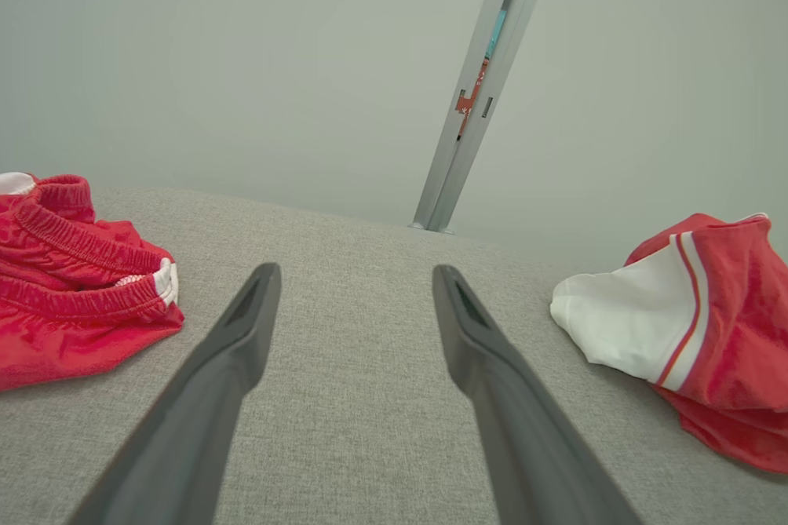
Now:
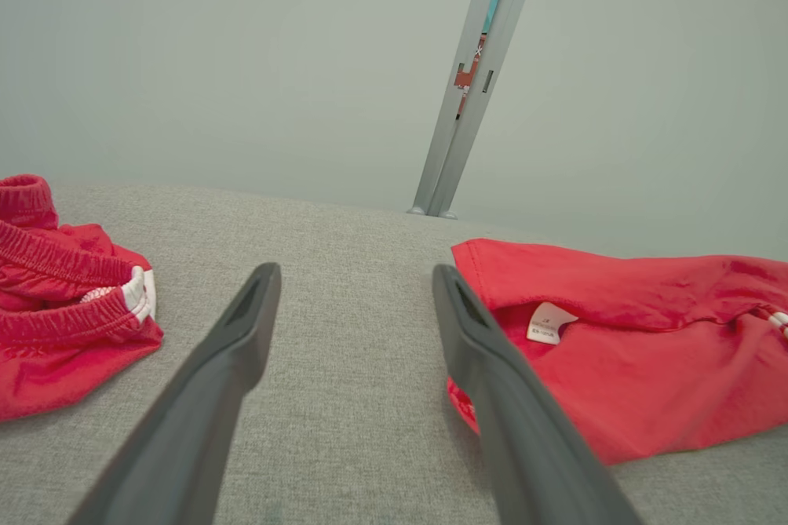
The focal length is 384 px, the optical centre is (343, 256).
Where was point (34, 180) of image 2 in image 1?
[77, 180]
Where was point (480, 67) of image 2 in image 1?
[480, 94]
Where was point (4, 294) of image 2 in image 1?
[48, 276]
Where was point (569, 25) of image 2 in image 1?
[565, 58]
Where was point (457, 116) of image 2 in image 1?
[458, 138]
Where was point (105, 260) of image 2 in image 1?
[137, 251]
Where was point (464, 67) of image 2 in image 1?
[465, 93]
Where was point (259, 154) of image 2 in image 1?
[269, 166]
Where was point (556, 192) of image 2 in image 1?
[550, 214]
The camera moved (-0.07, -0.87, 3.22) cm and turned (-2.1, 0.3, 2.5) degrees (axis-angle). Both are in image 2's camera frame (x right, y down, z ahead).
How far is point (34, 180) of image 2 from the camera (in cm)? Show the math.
Same point in image 1: (77, 180)
Lens distortion: too large to triangulate
Estimated depth: about 23.3 cm
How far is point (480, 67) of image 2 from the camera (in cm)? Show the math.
Same point in image 1: (480, 94)
Lens distortion: small
With the camera's turn undone = (480, 94) rotated by (2.1, -0.3, -2.5) degrees = (472, 72)
Shift in x = 472 - 480 = -8 px, too small to triangulate
Estimated depth: about 61.3 cm
